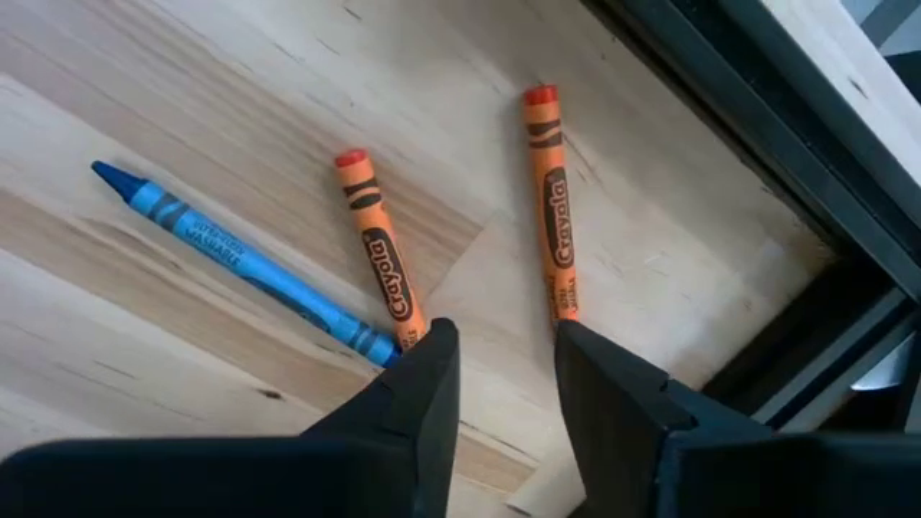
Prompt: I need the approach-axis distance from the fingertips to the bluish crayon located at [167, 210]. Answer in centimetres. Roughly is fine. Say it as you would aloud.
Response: Two centimetres.

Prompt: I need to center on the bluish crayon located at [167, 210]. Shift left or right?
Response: Left.

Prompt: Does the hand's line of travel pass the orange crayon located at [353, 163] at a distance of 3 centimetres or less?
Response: No.

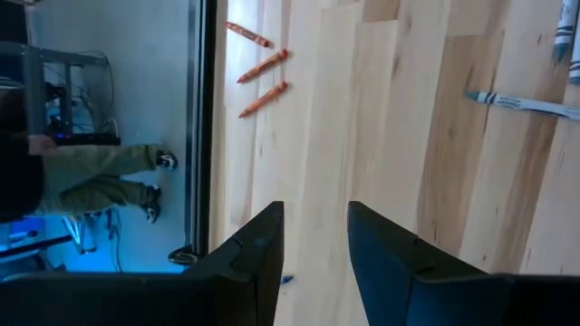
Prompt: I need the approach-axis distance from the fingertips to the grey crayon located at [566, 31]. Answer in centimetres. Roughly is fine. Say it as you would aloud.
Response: Thirteen centimetres.

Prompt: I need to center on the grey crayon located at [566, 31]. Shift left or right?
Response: Right.

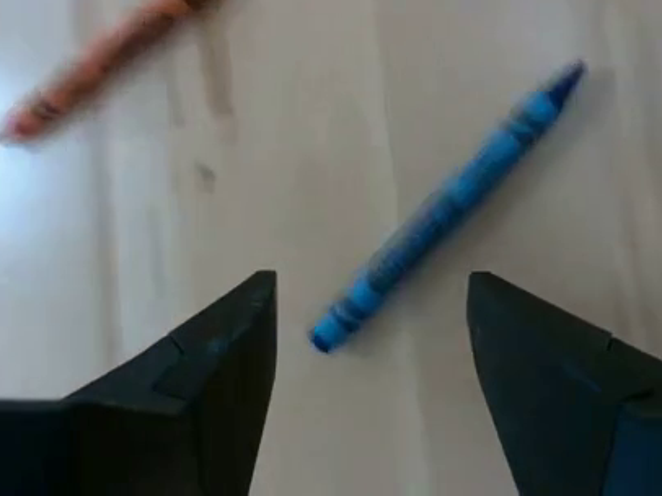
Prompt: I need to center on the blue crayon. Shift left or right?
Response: Right.

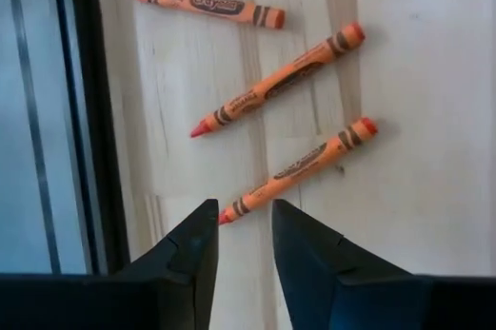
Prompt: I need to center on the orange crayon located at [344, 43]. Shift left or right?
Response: Right.

